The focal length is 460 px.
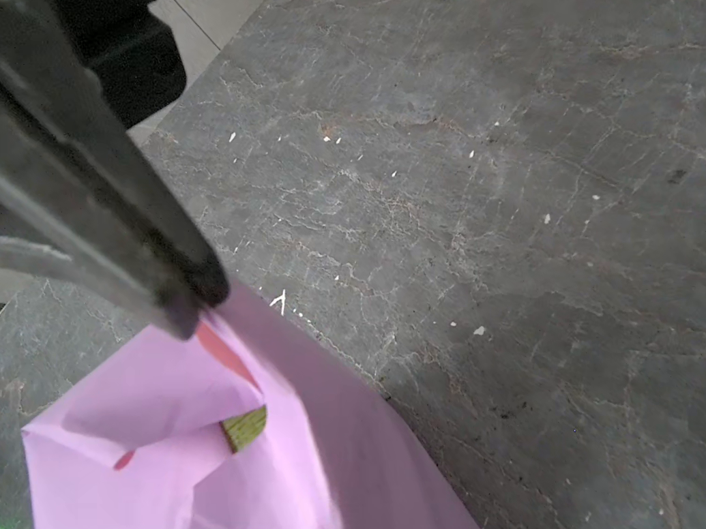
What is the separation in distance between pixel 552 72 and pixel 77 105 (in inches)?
11.06

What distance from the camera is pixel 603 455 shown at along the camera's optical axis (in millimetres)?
179

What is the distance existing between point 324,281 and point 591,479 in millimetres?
200

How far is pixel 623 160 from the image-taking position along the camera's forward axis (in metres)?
0.23

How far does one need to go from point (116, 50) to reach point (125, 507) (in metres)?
0.11

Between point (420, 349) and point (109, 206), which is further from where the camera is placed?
point (420, 349)

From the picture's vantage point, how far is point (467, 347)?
0.778ft

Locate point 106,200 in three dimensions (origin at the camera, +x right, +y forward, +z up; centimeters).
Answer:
(-3.5, 7.4, 0.8)

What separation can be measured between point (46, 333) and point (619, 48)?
0.56 m

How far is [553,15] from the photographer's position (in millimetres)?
303

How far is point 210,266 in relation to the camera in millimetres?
75

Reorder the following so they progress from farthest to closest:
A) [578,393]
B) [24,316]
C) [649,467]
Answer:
[24,316] → [578,393] → [649,467]

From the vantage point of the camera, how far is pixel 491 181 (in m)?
0.28

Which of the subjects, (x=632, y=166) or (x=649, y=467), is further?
(x=632, y=166)

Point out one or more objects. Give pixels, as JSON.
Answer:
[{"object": "gift box", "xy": [245, 428]}]

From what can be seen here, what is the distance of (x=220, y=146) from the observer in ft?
1.57

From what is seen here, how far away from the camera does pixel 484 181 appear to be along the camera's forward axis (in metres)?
0.28

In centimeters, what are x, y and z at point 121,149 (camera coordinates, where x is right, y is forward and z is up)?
(-3.4, 7.6, 1.6)
